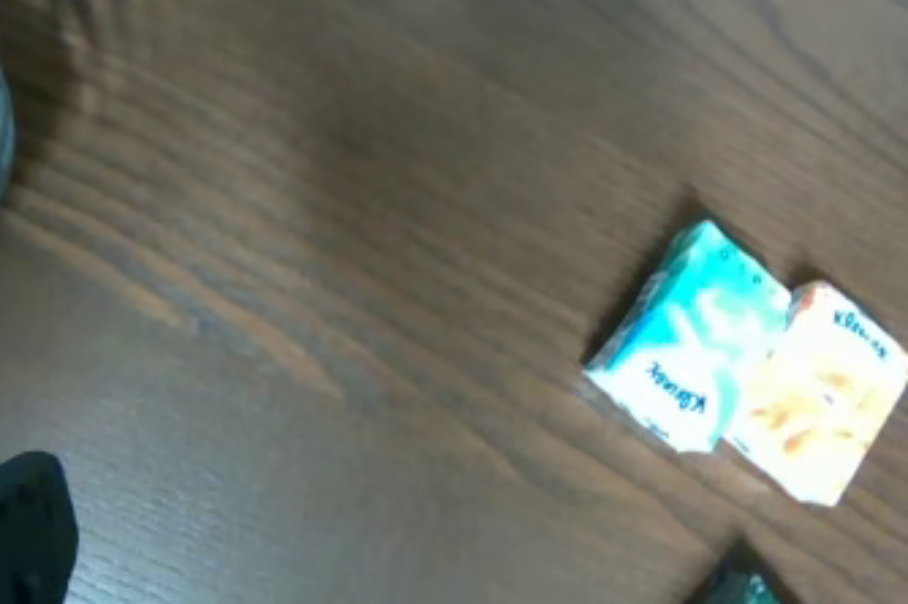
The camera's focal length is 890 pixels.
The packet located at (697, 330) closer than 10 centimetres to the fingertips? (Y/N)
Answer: N
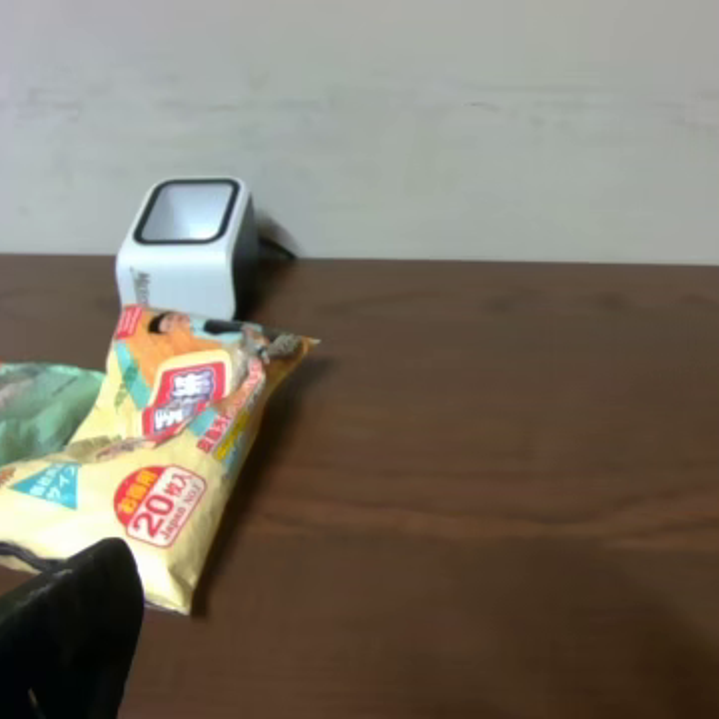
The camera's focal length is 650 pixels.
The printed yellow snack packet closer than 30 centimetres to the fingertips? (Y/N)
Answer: Y
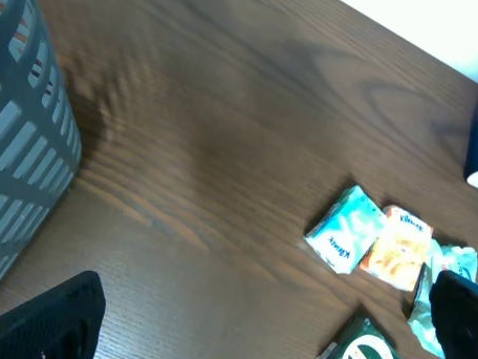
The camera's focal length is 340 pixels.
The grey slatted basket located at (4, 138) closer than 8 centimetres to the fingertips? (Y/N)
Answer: N
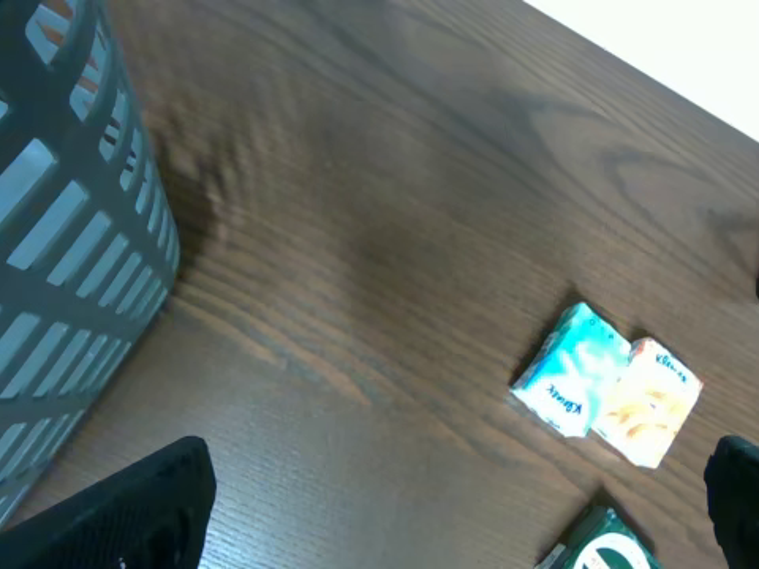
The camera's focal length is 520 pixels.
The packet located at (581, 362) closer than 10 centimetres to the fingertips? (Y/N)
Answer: N
